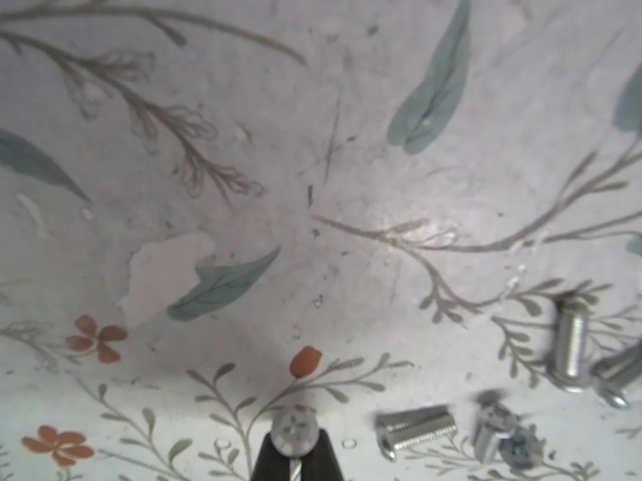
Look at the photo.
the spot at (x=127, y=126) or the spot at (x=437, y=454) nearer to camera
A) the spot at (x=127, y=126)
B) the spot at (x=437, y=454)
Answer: A)
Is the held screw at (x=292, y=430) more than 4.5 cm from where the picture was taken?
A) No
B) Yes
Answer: B)
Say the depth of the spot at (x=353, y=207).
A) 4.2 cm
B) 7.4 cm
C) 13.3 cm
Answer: B)
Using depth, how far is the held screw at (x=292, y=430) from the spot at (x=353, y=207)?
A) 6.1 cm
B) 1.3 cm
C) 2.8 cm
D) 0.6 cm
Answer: A)
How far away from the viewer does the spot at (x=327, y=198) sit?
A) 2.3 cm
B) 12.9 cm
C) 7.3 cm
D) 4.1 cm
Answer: C)
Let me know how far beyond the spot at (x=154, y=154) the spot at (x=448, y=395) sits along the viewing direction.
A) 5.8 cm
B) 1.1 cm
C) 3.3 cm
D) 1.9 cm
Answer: C)
